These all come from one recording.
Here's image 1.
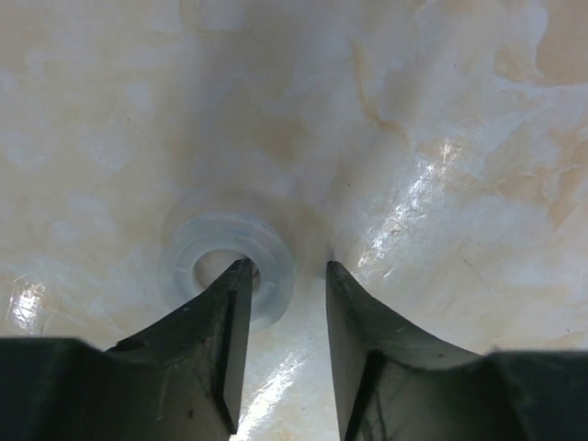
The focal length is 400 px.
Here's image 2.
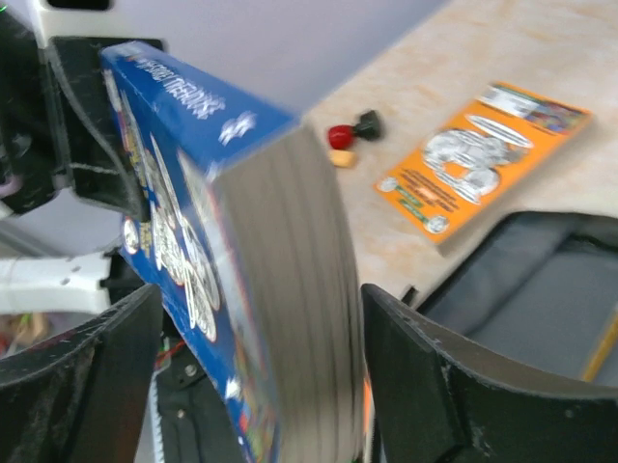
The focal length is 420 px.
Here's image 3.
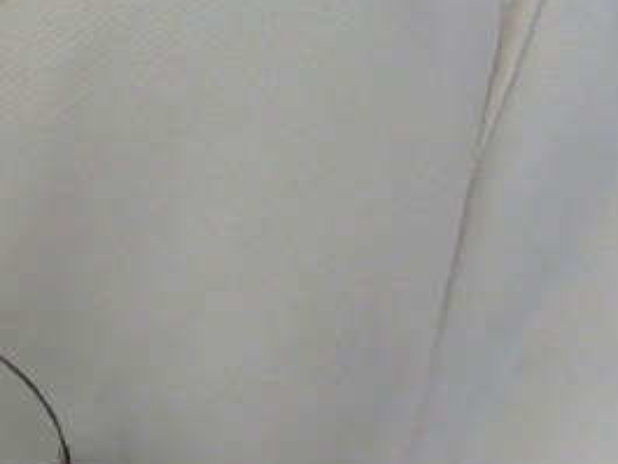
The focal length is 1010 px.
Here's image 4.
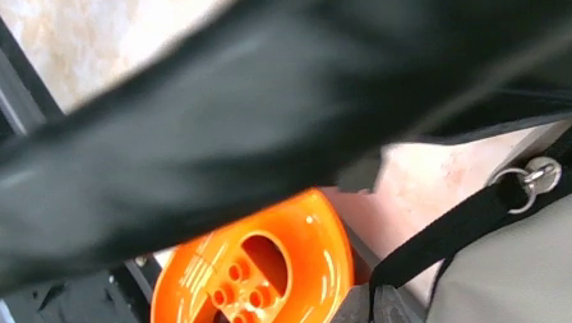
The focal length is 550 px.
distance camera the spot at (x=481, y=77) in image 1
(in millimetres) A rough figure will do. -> 123 mm.
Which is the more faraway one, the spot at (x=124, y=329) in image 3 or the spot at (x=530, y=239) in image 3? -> The spot at (x=530, y=239) in image 3.
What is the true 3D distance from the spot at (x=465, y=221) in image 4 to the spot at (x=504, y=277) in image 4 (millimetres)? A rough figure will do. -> 25 mm.
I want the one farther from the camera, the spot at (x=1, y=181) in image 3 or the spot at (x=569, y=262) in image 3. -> The spot at (x=569, y=262) in image 3.
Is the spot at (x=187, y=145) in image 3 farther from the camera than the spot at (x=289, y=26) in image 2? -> No.
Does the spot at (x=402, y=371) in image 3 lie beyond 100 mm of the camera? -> Yes.
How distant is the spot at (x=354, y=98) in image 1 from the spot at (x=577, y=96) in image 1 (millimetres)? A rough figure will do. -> 70 mm.
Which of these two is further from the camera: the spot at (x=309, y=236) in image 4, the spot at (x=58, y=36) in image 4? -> The spot at (x=58, y=36) in image 4.
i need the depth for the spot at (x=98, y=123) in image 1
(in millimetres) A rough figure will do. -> 128 mm.
